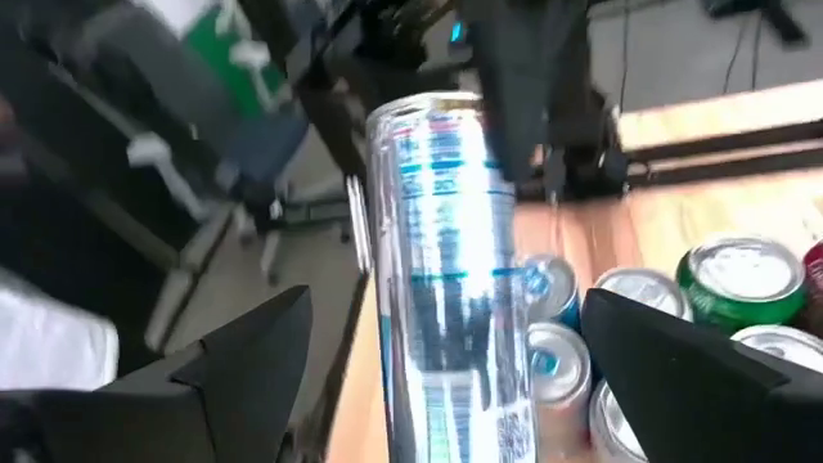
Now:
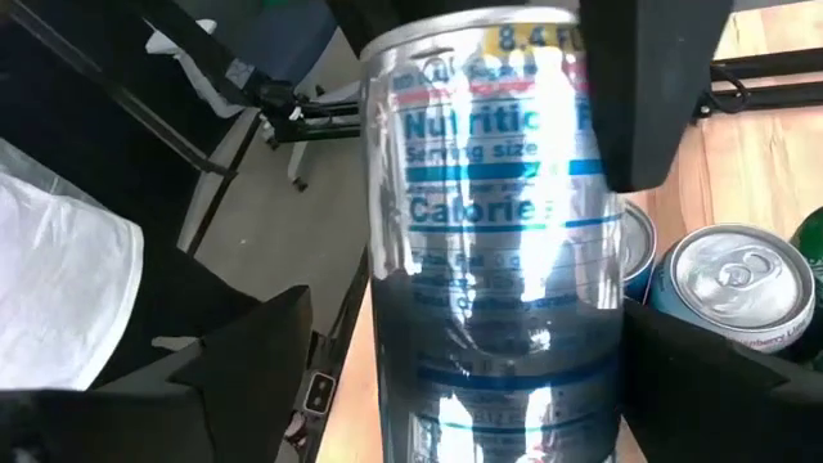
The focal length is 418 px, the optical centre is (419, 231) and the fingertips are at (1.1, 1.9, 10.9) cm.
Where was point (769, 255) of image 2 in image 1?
[658, 287]
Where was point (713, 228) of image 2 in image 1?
[618, 271]
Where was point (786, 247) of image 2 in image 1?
[670, 280]
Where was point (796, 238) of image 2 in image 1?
[677, 274]
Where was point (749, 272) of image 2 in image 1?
[645, 298]
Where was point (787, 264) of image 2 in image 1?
[669, 291]
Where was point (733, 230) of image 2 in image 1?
[632, 271]
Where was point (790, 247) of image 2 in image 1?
[672, 280]
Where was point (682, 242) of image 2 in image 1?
[598, 283]
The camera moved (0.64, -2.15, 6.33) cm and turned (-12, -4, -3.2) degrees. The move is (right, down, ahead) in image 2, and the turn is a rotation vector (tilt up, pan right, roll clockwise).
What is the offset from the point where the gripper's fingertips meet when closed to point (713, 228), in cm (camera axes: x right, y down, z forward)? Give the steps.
In image 1: (618, 271)
Lens distortion: small
Without the rotation = (618, 271) rotated by (12, 4, 3.2) degrees = (655, 195)
Parallax in x = 655 - 713 = -58 px
Pixels from centre = 655 - 419 = 236 px
Depth = (focal length * move right - pixels from centre * move ahead) / parallax = (418 * 0.64 - 236 * 6.33) / (-58) = (267.52 - 1493.88) / (-58) = -1226.36 / (-58) = 21.1 cm
Right of the camera = (x - centre x) * depth / focal length = (713 - 419) * 21.1 / 418 = 14.8 cm
Down from the camera = (y - centre y) * depth / focal length = (228 - 231) * 21.1 / 418 = -0.2 cm
Offset = (right, down, depth) - fingertips = (14.8, -0.2, 21.1) - (1.1, 1.9, 10.9) = (13.7, -2.1, 10.2) cm
Between the fingers? no
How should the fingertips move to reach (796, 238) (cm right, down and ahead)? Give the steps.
In image 1: (677, 274)
Lens distortion: small
Without the rotation = (677, 274) rotated by (12, 4, 3.2) degrees = (718, 202)
Parallax in x = 718 - 796 = -78 px
Pixels from centre = 718 - 419 = 299 px
Depth = (focal length * move right - pixels from centre * move ahead) / parallax = (418 * 0.64 - 299 * 6.33) / (-78) = (267.52 - 1892.67) / (-78) = -1625.15 / (-78) = 20.8 cm
Right of the camera ~ 19.0 cm
Down from the camera ~ 0.4 cm
Offset = (right, down, depth) - fingertips = (19.0, 0.4, 20.8) - (1.1, 1.9, 10.9) = (17.9, -1.5, 9.9) cm
Between the fingers? no
